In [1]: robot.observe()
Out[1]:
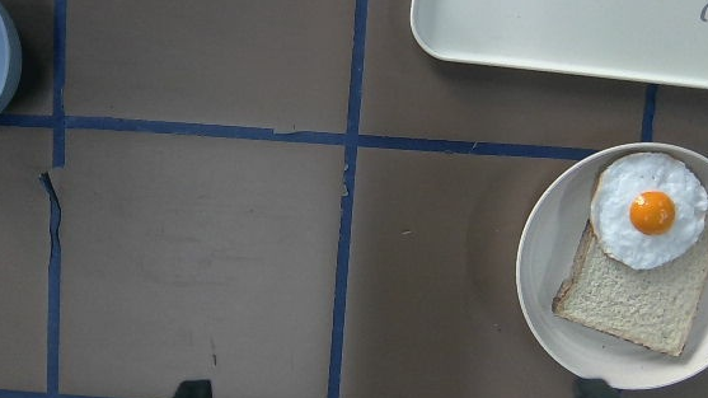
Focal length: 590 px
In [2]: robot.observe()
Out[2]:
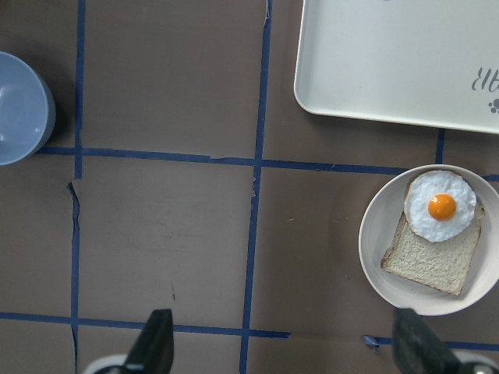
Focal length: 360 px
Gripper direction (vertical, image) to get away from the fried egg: down.
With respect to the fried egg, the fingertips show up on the left side of the frame.
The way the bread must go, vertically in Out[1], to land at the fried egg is up.
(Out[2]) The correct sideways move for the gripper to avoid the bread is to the left.
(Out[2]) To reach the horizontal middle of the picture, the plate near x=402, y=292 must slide left.
